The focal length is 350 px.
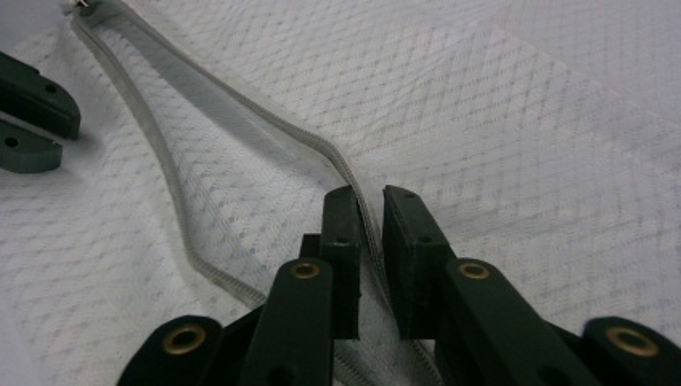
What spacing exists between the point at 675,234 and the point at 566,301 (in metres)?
0.043

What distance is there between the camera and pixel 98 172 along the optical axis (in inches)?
4.82

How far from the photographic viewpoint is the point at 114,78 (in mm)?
145

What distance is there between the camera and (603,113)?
128 mm

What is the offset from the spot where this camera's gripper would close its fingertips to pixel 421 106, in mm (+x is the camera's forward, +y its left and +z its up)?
(21, -22, 39)

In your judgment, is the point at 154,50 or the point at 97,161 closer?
the point at 97,161

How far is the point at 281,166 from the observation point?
4.51 inches

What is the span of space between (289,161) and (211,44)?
7.8cm

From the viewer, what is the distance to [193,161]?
4.50 inches

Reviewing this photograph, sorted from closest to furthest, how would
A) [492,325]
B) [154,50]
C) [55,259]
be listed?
1. [492,325]
2. [55,259]
3. [154,50]

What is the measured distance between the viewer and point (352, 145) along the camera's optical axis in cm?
12.2

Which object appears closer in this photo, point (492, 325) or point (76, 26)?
point (492, 325)

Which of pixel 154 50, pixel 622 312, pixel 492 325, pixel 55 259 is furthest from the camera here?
pixel 154 50

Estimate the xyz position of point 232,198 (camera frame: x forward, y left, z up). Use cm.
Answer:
(10.9, 3.4, -0.2)

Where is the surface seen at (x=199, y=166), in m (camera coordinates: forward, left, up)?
(0.114, 0.046, 0.009)

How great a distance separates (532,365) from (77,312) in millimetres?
129

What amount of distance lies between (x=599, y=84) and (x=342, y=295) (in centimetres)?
13.3

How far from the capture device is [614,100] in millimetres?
131

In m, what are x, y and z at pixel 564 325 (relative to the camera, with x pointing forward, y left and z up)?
(0.088, -0.057, -0.034)

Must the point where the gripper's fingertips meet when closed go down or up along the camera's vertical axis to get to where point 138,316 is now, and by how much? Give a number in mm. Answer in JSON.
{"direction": "down", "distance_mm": 27}

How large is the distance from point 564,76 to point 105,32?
0.648 ft

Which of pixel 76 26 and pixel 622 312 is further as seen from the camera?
pixel 76 26

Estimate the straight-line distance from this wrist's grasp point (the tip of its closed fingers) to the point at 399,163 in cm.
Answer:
2.1

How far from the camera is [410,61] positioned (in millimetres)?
143

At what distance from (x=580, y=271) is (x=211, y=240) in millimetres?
111

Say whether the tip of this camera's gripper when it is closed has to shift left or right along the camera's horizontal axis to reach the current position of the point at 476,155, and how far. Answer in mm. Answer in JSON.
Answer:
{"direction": "right", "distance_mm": 39}

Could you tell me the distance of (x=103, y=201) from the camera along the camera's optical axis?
11.5cm
